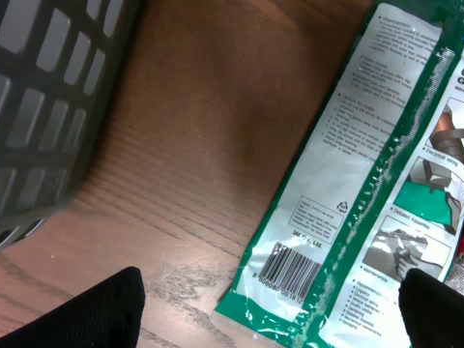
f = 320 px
claw alignment to the green glove package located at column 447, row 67 (cm; count right and up as positive) = [12.8, 4.5]
forward reach from the gripper tips to the green glove package (cm) = 16.3
